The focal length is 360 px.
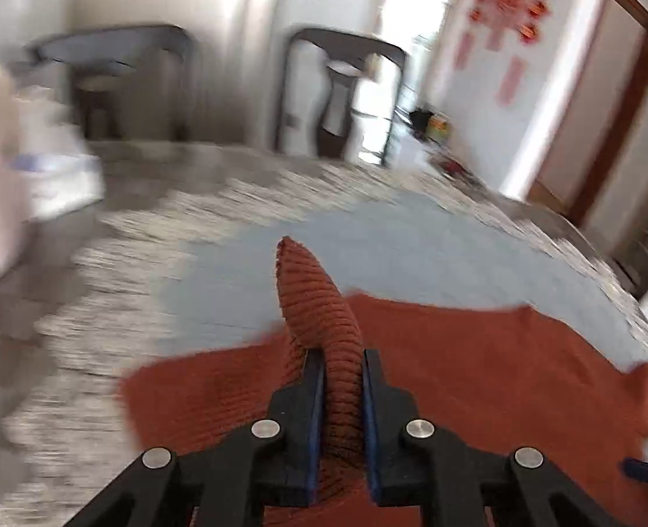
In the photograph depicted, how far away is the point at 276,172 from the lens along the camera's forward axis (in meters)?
0.465

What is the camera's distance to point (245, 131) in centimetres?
99.1

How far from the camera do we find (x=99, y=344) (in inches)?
8.79

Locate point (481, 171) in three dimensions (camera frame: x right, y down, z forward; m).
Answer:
(1.172, -0.687, 2.428)

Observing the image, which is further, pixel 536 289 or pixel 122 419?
pixel 536 289

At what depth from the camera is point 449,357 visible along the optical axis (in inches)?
10.90

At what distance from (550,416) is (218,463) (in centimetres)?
29.5

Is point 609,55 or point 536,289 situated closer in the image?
point 536,289

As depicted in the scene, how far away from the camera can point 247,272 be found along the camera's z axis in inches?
12.20

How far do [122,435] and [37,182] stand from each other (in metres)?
0.286

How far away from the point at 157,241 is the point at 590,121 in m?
2.925

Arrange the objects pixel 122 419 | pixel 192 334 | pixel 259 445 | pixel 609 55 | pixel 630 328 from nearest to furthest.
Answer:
pixel 259 445
pixel 122 419
pixel 192 334
pixel 630 328
pixel 609 55

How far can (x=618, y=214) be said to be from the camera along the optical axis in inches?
84.64

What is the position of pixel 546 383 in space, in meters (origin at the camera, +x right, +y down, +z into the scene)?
(0.203, 0.111, 0.270)

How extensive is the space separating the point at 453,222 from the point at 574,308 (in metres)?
0.204

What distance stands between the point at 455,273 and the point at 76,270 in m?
0.387

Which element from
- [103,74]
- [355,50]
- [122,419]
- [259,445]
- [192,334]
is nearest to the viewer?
[259,445]

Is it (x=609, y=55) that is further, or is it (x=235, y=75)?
(x=609, y=55)

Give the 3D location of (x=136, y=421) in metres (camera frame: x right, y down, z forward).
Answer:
(-0.118, 0.098, 0.187)

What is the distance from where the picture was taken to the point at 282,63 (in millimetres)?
870

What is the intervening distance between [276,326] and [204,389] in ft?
0.262

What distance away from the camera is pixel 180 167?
0.437 meters

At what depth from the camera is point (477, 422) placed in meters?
0.240
